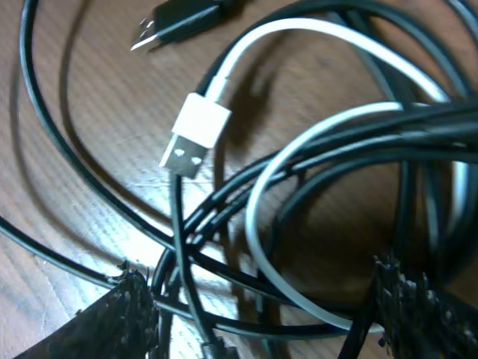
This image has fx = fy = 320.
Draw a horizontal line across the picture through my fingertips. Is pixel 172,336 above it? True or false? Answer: False.
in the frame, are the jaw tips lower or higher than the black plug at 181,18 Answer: In the frame, the jaw tips appear lower than the black plug at 181,18.
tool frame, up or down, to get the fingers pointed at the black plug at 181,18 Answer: Shift up.
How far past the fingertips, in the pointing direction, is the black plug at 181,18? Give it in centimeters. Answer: The black plug at 181,18 is 6 centimeters ahead.
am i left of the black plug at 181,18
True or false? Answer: False.
